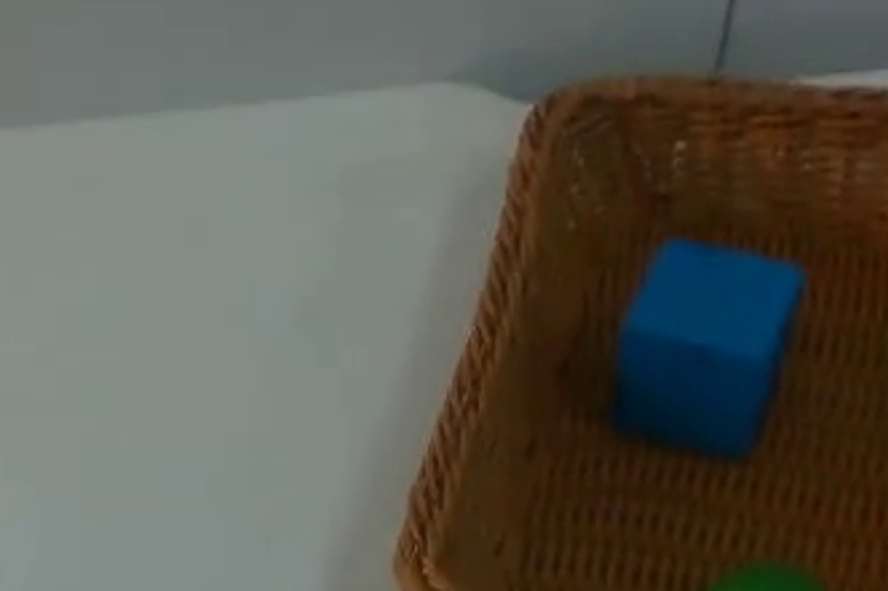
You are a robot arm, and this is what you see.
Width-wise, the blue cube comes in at 5.2 cm.
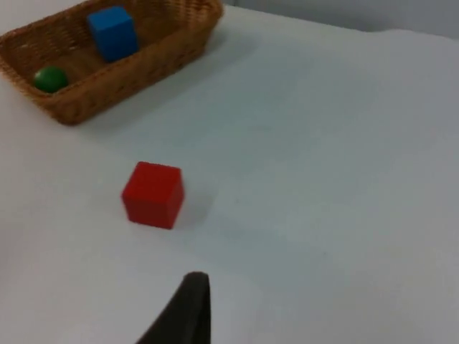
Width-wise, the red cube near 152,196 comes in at 6.5 cm.
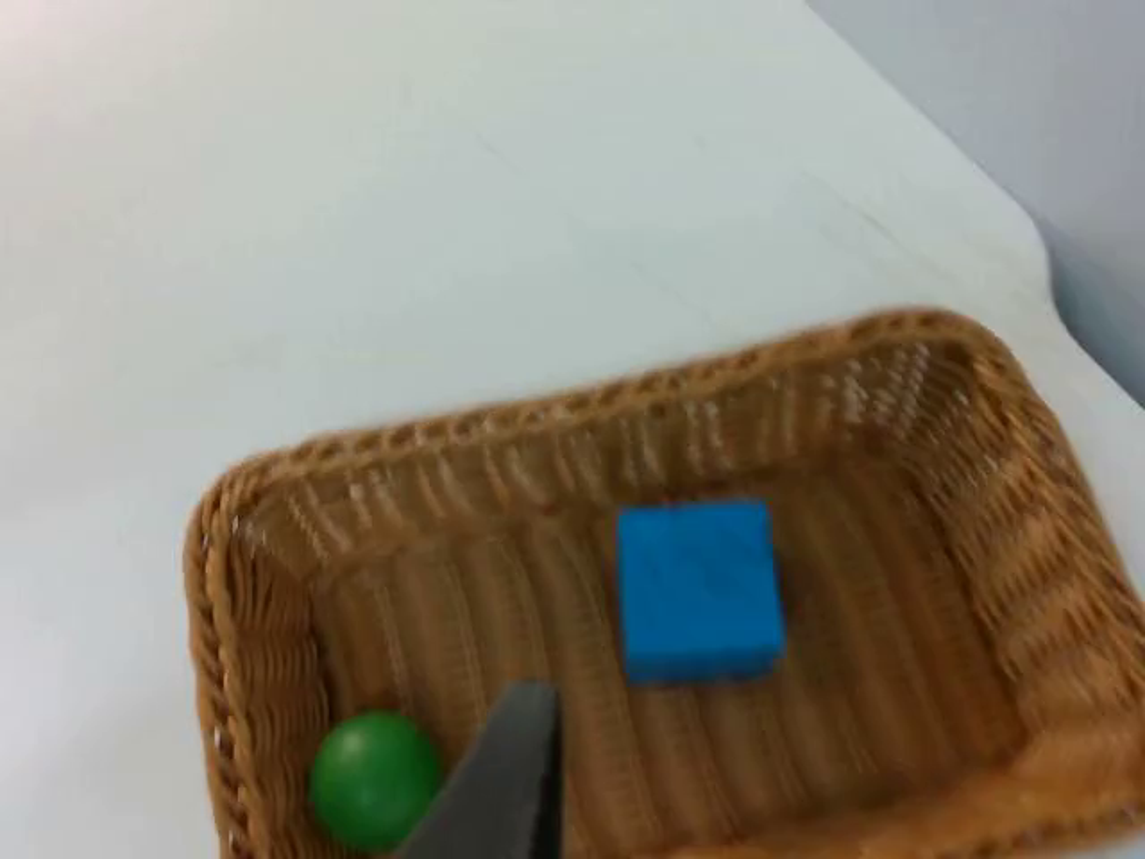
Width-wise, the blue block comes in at 5.1 cm.
